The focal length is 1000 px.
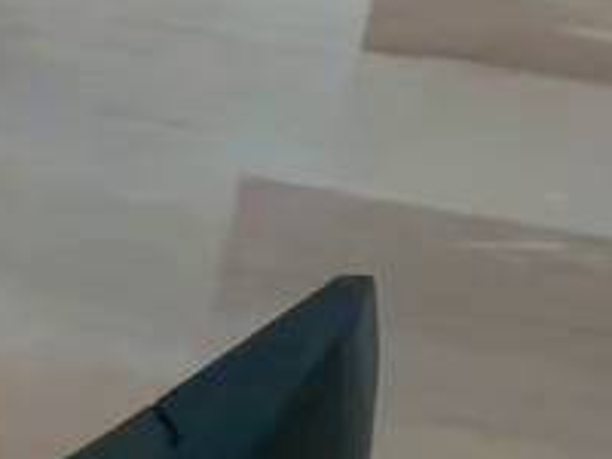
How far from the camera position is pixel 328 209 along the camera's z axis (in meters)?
0.21

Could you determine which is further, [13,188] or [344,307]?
[13,188]

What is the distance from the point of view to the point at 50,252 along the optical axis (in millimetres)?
223

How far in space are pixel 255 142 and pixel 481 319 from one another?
0.198 feet

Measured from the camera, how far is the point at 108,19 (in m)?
0.22

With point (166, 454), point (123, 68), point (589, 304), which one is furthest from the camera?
point (123, 68)

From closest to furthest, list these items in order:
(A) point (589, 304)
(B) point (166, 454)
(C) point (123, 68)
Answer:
(B) point (166, 454), (A) point (589, 304), (C) point (123, 68)

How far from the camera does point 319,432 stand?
0.273 ft

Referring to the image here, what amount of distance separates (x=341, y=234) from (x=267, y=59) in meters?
0.04

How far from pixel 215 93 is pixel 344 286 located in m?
0.12

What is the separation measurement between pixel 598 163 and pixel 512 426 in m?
0.06

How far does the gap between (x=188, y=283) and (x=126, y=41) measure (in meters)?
0.05

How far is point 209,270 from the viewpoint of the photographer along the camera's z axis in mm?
217

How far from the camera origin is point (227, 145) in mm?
217

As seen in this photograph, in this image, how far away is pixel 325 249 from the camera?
0.697 ft

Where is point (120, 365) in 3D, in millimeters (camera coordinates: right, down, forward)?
(-36, 27, 220)

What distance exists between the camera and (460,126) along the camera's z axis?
0.21 metres

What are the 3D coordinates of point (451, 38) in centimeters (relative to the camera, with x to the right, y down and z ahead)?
(3.1, -4.1, 20.9)

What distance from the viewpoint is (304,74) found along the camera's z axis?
215 mm

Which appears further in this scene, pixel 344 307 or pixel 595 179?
pixel 595 179

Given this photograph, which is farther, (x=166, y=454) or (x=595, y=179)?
(x=595, y=179)

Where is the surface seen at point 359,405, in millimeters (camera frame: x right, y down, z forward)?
(5, 16, 96)

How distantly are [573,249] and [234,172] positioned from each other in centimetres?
7.3
